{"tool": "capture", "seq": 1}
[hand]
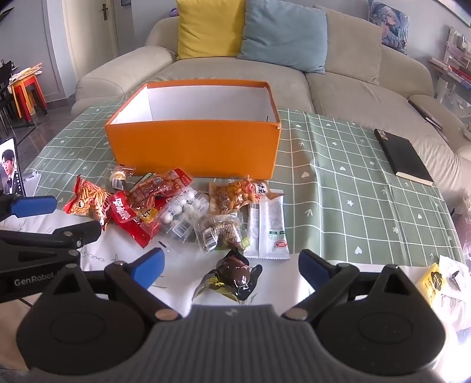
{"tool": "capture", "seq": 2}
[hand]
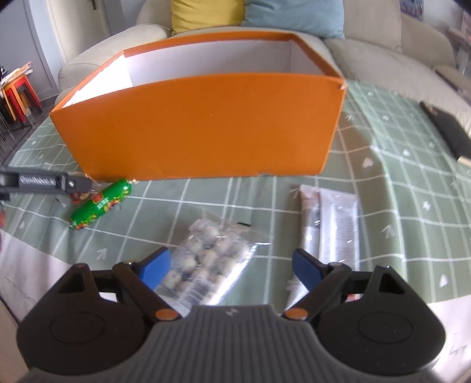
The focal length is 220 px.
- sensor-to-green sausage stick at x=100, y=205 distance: 21.0cm
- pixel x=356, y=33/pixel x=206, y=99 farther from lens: pixel x=356, y=33
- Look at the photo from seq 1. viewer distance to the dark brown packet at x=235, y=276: 24.1cm
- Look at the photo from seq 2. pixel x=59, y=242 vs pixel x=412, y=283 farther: pixel x=59, y=242
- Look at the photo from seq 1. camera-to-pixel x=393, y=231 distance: 32.5cm
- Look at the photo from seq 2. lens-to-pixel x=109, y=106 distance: 16.4cm
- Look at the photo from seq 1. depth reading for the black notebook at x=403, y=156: 46.6cm
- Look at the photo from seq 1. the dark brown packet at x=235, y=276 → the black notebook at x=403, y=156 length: 56.1cm
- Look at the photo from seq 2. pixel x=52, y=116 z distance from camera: 16.4cm
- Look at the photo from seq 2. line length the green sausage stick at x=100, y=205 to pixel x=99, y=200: 0.5cm
